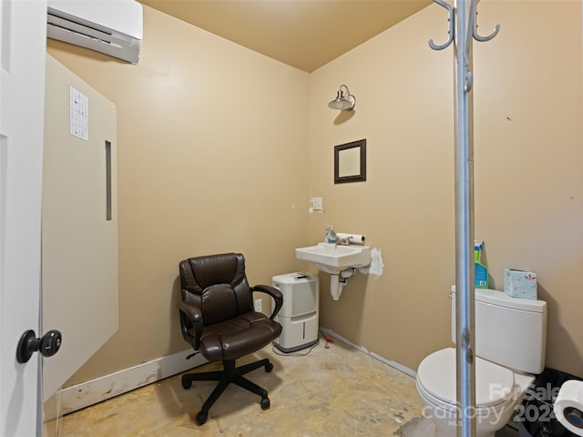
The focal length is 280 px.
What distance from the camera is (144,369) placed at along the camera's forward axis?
1.97m

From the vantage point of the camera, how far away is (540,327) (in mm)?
1358

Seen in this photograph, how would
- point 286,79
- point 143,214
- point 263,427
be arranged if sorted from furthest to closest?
point 286,79 > point 143,214 > point 263,427

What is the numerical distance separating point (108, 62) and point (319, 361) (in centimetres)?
265

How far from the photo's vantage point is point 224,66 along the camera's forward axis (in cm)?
233

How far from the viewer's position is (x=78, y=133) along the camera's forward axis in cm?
122

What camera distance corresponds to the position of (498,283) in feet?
5.33

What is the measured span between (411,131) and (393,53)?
651 mm

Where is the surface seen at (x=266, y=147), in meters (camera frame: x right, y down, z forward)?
(-0.23, -0.66, 2.59)

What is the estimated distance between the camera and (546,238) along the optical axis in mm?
1457

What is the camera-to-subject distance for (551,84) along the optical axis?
4.68ft

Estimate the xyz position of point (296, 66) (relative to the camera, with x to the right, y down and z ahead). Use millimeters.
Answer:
(50, -1502, 2760)

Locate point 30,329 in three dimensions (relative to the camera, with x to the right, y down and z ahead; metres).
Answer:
(-0.62, 0.26, 0.66)

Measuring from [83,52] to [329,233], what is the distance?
219cm

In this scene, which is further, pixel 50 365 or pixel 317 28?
pixel 317 28

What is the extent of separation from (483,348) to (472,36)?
1.55 metres

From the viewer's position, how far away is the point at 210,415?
1.68 meters

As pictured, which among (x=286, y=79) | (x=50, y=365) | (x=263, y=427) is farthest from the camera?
(x=286, y=79)

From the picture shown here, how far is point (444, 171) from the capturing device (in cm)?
185

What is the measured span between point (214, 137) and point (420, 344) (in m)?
2.24

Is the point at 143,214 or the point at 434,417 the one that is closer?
the point at 434,417

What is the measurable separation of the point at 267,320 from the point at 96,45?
2084 millimetres

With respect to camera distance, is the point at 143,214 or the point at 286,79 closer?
the point at 143,214
